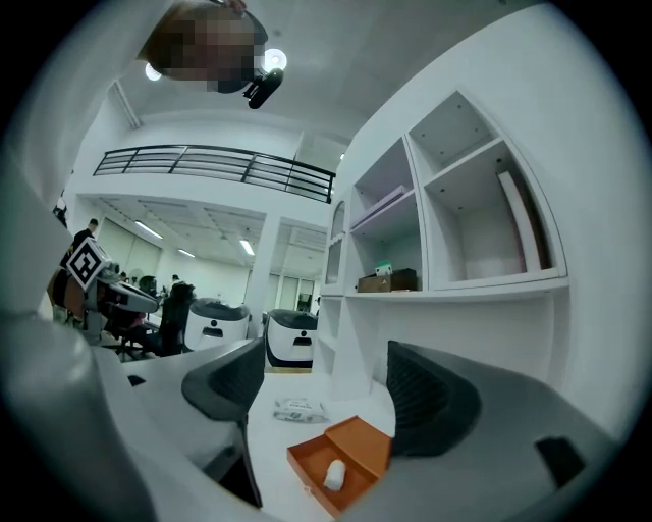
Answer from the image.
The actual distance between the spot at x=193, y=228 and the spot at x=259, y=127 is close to 10.3 feet.
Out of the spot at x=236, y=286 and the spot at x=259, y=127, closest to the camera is the spot at x=259, y=127.
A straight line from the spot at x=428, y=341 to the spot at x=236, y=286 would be 19.1 feet long.
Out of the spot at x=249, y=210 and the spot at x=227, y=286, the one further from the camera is the spot at x=227, y=286.
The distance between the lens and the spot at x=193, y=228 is 10.5 feet.
